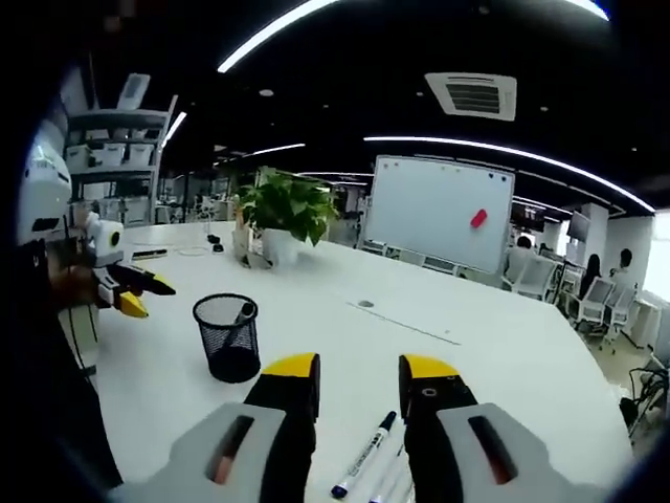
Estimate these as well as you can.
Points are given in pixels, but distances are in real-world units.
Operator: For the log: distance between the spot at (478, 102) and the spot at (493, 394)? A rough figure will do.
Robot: 119 inches
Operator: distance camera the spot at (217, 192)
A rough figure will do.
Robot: 188 inches
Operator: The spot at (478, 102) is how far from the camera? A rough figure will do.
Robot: 75 inches
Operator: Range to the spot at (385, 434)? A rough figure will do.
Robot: 7 inches
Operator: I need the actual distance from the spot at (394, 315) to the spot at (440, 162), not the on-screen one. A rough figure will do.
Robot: 44 inches
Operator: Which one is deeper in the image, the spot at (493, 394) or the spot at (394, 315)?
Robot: The spot at (394, 315)
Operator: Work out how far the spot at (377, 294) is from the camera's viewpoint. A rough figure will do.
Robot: 25 inches
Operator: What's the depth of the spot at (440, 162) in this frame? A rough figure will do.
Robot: 49 inches
